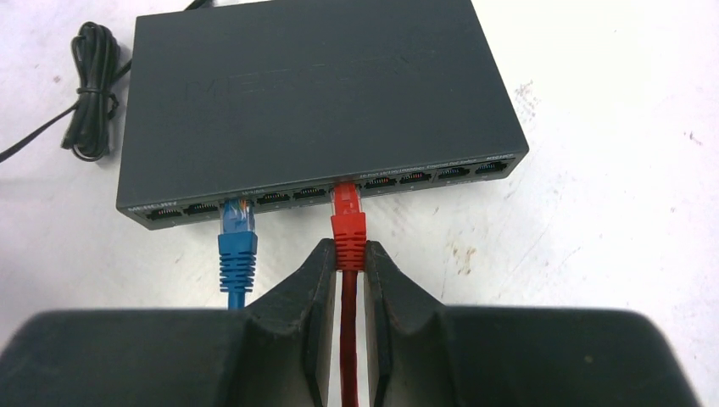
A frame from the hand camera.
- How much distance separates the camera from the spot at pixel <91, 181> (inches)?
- 7.6 inches
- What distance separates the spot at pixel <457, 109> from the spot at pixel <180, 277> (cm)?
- 16.2 centimetres
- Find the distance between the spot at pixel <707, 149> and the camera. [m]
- 0.212 metres
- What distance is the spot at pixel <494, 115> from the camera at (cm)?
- 14.7 centimetres
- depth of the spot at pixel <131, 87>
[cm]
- 14.9 centimetres
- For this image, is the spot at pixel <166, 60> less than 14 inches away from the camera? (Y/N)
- Y
